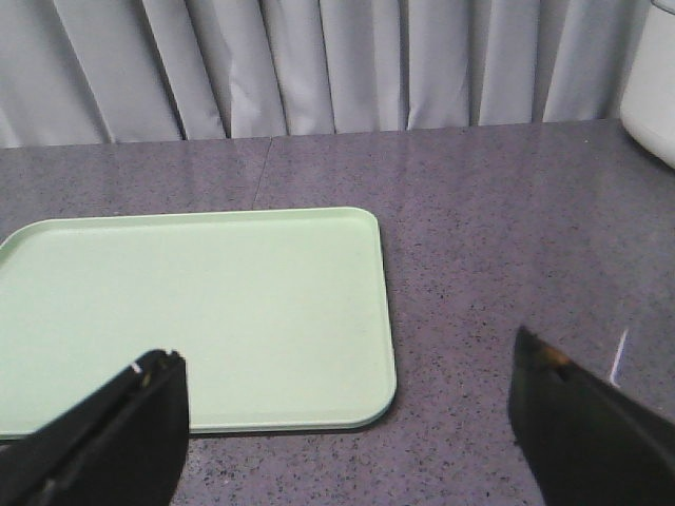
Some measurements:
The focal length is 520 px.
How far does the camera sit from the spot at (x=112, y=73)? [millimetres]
Roughly 697 millimetres.
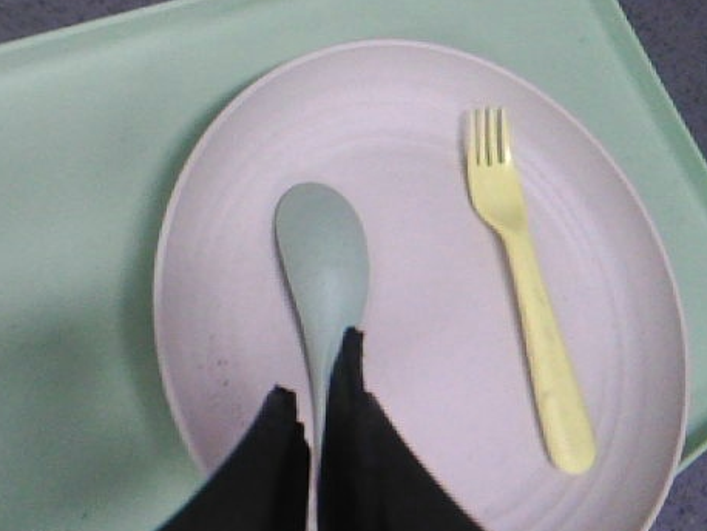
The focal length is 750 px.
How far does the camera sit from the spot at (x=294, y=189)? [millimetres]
Roughly 289 millimetres.
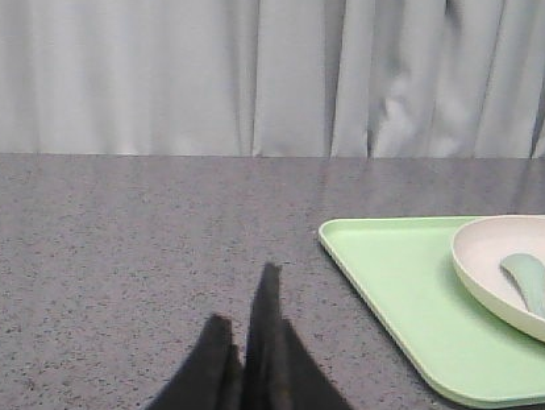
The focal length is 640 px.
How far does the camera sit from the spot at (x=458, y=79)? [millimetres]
Roughly 881 millimetres.
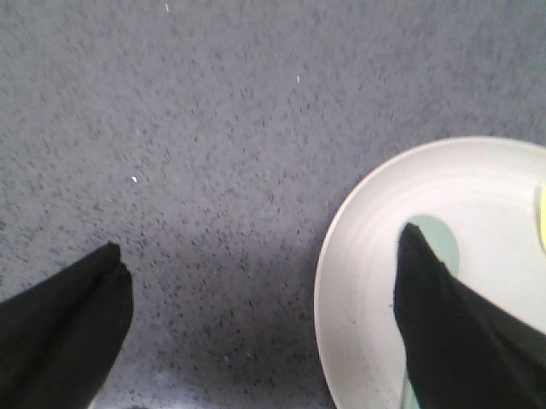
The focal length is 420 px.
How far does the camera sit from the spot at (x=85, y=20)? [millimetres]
Roughly 350 millimetres.
